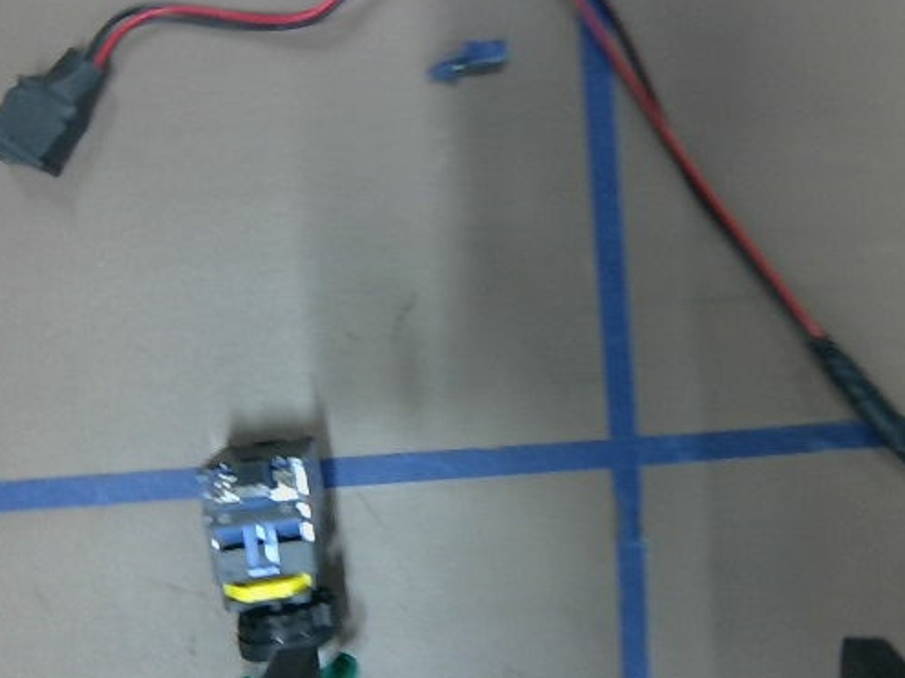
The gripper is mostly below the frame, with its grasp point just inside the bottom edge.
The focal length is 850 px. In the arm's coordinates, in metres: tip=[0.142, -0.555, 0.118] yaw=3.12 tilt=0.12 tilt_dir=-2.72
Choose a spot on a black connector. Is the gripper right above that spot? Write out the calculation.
Black connector: at (41, 117)
Where the gripper would land: (508, 506)
Error right in the picture ≈ -0.137 m
Error up in the picture ≈ 0.125 m
Picture right, in the arm's axes = (cos(yaw), sin(yaw)) = (cos(3.12), sin(3.12)) = (-1.000, 0.022)
Picture up, in the arm's axes = (-sin(yaw), cos(yaw)) = (-0.022, -1.000)
Move = error right × picture right + error up × picture up = -0.137 × (-1.000, 0.022) + 0.125 × (-0.022, -1.000) = (0.134, -0.128) m
Target = tip + move = (0.142, -0.555) + (0.134, -0.128) = (0.276, -0.683) m
Distance to move = √(0.134² + (-0.128)²) = 0.185 m
Lined up (within 0.02 m)? 0.185 ≥ 0.02, so no
